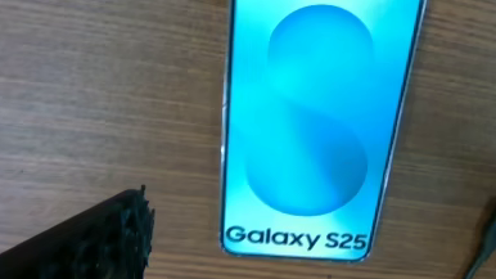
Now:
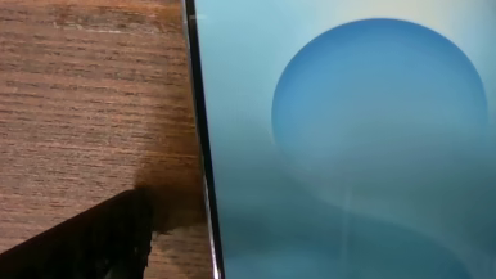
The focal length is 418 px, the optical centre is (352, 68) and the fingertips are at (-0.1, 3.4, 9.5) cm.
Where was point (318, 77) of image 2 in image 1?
[293, 32]
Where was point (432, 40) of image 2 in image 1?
[350, 19]
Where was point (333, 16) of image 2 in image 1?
[304, 1]
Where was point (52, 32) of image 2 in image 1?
out of view
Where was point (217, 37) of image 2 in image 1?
[246, 7]
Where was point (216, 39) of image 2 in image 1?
[245, 7]
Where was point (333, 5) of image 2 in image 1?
out of view
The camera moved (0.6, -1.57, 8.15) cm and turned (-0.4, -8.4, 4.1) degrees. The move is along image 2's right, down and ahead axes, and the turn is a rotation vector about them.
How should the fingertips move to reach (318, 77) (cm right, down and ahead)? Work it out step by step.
In image 1: (293, 32)
Lens distortion: small
Without the rotation = (293, 32) rotated by (0.4, 8.4, -4.1) degrees = (352, 32)
Disparity in y = 32 - 77 = -45 px
Pixels from centre = 32 - 68 = -36 px
Depth = (focal length * move down - pixels from centre * move ahead) / disparity = (418 * (-1.57) - (-36) * 8.15) / (-45) = (-656.26 - (-293.4)) / (-45) = -362.86 / (-45) = 8.1 cm
Right of the camera = (x - centre x) * depth / focal length = (318 - 352) * 8.1 / 418 = -0.7 cm
Down from the camera = (y - centre y) * depth / focal length = (77 - 68) * 8.1 / 418 = 0.2 cm
From the fingertips = (right, down, depth) - fingertips = (-0.7, 0.2, 8.1) - (-0.1, 3.4, 9.5) = (-0.6, -3.2, -1.4) cm
Is that point where the fingertips would close? no
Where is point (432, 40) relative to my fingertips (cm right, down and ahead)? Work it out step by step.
In image 1: (350, 19)
Lens distortion: small
Without the rotation = (350, 19) rotated by (0.4, 8.4, -4.1) degrees = (408, 14)
Disparity in y = 14 - 40 = -26 px
Pixels from centre = 14 - 68 = -54 px
Depth = (focal length * move down - pixels from centre * move ahead) / disparity = (418 * (-1.57) - (-54) * 8.15) / (-26) = (-656.26 - (-440.1)) / (-26) = -216.16 / (-26) = 8.3 cm
Right of the camera = (x - centre x) * depth / focal length = (432 - 352) * 8.3 / 418 = 1.6 cm
Down from the camera = (y - centre y) * depth / focal length = (40 - 68) * 8.3 / 418 = -0.6 cm
From the fingertips = (right, down, depth) - fingertips = (1.6, -0.6, 8.3) - (-0.1, 3.4, 9.5) = (1.7, -4.0, -1.2) cm
Is that point where the fingertips would close? no
